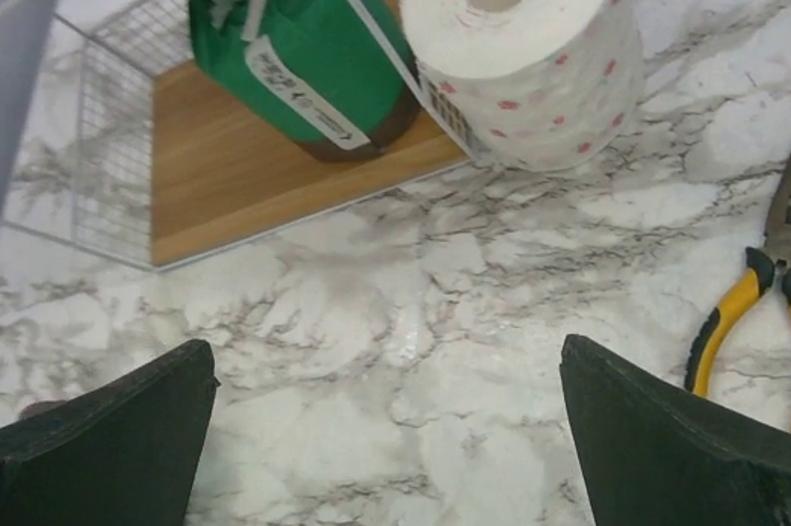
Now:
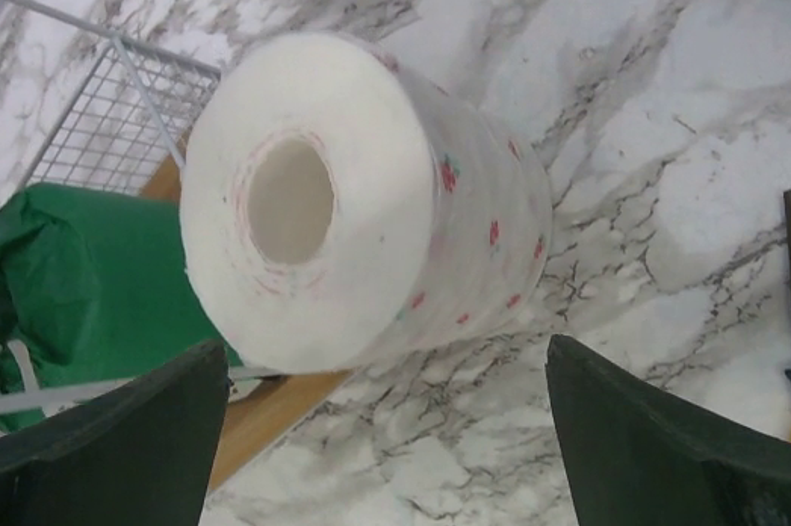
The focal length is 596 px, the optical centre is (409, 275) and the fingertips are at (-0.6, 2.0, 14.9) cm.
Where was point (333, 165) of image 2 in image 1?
out of view
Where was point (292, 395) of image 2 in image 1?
[377, 170]
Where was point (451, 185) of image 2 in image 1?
[614, 2]
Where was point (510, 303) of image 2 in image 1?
[581, 148]
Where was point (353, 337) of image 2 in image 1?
[510, 64]
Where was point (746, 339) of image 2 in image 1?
[729, 226]
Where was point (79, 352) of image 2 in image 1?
[301, 19]
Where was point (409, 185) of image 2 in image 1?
out of view
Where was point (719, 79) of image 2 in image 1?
[787, 58]
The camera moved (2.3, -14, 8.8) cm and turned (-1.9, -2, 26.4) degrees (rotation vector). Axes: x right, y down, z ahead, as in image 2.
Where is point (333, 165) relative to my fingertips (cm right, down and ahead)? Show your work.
Match in image 1: out of view, so can't triangulate
Depth ~ 18.4 cm
Right of the camera = (x - centre x) * depth / focal length = (333 - 409) * 18.4 / 596 = -2.3 cm
Down from the camera = (y - centre y) * depth / focal length = (165 - 275) * 18.4 / 596 = -3.4 cm
Offset = (right, down, depth) - fingertips = (-2.3, -3.4, 18.4) - (-0.6, 2.0, 14.9) = (-1.7, -5.4, 3.5) cm
Is that point where the fingertips would close? no
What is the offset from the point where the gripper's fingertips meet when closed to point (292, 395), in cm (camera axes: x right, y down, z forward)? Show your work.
Match in image 1: (377, 170)
Lens distortion: small
Without the rotation = (377, 170) rotated by (1.9, 2, -26.4) degrees = (349, 171)
Shift in y = 171 - 395 = -224 px
Pixels from centre = 171 - 275 = -104 px
Depth = (focal length * move down - pixels from centre * move ahead) / shift = (596 * (-14) - (-104) * 8.8) / (-224) = (-8344 - (-915.2)) / (-224) = -7428.8 / (-224) = 33.2 cm
Right of the camera = (x - centre x) * depth / focal length = (292 - 409) * 33.2 / 596 = -6.5 cm
Down from the camera = (y - centre y) * depth / focal length = (395 - 275) * 33.2 / 596 = 6.7 cm
Offset = (right, down, depth) - fingertips = (-6.5, 6.7, 33.2) - (-0.6, 2.0, 14.9) = (-5.9, 4.7, 18.3) cm
Is that point where the fingertips would close? no
